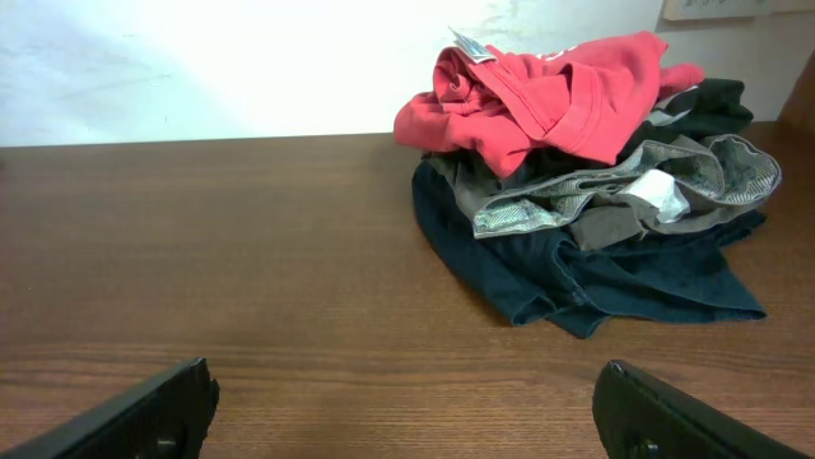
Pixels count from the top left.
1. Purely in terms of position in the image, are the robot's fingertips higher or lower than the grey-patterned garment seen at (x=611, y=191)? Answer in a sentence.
In the image, the robot's fingertips appear lower than the grey-patterned garment seen at (x=611, y=191).
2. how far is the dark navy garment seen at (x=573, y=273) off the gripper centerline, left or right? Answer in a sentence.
Centering the tool tip on the dark navy garment seen at (x=573, y=273) calls for a sideways translation of 4.9 in to the right.
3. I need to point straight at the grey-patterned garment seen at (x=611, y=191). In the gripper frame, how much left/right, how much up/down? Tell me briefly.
Shift 5.8 in to the right and 1.1 in down.
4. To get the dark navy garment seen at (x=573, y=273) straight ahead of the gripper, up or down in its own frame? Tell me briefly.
The gripper should go down.
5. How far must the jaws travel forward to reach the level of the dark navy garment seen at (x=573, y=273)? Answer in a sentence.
Along the gripper's pointing direction, the dark navy garment seen at (x=573, y=273) lies ahead of the fingertips by 7.6 in.
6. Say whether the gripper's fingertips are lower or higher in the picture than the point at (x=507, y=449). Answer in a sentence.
The gripper's fingertips are higher in the picture.
